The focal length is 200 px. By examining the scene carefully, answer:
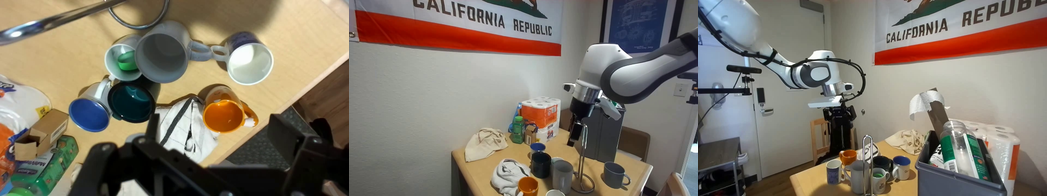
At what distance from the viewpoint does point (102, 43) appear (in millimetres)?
458

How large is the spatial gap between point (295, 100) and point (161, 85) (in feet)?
1.064

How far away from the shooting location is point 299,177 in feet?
0.257

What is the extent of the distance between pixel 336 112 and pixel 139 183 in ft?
5.558

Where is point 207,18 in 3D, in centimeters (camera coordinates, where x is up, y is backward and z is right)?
(16.3, -40.6, 6.3)

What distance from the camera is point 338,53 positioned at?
0.412 metres

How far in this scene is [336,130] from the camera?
1.453 metres

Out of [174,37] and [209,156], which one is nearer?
[174,37]

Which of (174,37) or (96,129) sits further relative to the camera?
(96,129)

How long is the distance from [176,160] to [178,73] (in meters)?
0.279

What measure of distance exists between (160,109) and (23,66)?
0.372 meters

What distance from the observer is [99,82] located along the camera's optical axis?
512 mm

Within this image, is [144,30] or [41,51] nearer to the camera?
[144,30]

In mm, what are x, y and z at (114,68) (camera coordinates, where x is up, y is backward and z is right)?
(61, -407, -124)

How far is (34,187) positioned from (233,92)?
0.531 metres

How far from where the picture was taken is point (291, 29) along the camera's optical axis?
0.399m

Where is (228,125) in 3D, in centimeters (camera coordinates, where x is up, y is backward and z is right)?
(-5.8, -44.3, 11.6)

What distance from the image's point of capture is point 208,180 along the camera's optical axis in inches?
2.98

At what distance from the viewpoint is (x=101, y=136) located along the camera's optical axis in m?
0.611

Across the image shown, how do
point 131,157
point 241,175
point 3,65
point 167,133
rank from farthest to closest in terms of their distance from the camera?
point 3,65 → point 167,133 → point 131,157 → point 241,175

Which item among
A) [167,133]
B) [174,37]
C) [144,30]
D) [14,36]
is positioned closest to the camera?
[14,36]

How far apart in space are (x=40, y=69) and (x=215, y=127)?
463 millimetres

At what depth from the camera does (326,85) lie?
1275 millimetres
